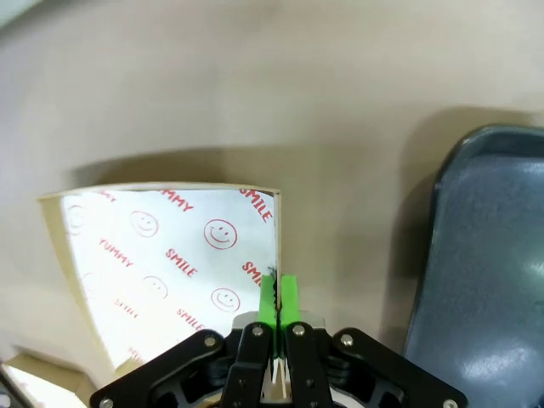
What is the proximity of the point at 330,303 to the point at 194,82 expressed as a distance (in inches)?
5.47

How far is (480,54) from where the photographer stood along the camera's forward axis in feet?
0.368

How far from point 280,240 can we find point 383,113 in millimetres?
77

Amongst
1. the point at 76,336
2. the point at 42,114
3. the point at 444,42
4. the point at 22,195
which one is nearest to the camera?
the point at 444,42

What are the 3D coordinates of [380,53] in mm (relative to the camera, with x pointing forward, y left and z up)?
(118, -46, 69)

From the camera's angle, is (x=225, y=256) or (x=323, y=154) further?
(x=225, y=256)

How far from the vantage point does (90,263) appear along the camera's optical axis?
0.168 meters

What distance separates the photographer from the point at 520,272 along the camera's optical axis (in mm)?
157

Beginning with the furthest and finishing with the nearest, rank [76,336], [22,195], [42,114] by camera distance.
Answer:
[76,336] → [22,195] → [42,114]

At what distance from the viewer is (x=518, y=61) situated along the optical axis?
0.110 meters

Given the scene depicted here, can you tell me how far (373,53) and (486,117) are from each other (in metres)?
0.067

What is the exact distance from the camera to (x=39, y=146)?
5.58 inches

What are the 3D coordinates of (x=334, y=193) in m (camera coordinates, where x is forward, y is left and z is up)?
(0.146, -0.028, 0.008)

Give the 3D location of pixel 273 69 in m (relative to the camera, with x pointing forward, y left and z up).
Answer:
(0.124, 0.001, 0.061)

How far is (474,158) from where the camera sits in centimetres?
13.1

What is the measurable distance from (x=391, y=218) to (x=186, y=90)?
0.117m

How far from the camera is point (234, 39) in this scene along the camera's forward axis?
119mm

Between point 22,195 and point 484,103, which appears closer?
point 484,103

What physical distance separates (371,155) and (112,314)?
18.9 cm

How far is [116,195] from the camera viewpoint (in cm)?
14.8

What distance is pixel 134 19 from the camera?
11.4cm

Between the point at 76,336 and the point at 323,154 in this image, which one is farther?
the point at 76,336

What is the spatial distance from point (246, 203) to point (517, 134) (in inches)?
5.16
